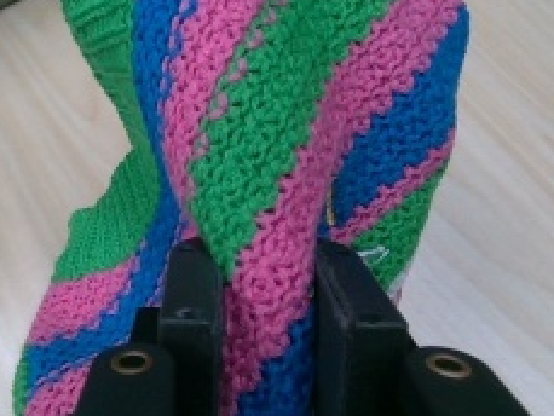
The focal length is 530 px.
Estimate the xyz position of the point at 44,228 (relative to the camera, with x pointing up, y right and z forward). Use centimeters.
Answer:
(-1.0, -12.0, 25.9)

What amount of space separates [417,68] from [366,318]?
5.1 centimetres

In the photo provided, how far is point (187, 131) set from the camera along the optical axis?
8.6cm

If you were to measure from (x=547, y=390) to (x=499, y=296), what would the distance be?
4.3 centimetres

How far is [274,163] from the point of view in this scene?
85 millimetres

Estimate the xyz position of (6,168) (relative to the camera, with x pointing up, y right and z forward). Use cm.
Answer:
(2.2, -14.8, 27.2)

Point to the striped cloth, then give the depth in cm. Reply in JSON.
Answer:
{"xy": [277, 131], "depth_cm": 8.5}

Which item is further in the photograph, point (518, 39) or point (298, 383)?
point (518, 39)

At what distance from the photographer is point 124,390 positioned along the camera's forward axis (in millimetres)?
59

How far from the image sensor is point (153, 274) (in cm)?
11.8

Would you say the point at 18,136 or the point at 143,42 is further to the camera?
the point at 18,136

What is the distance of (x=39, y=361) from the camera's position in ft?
0.379

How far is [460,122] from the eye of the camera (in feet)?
0.943

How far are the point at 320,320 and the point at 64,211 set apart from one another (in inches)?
8.43

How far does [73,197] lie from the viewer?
266 mm

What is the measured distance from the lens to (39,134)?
28.1 centimetres
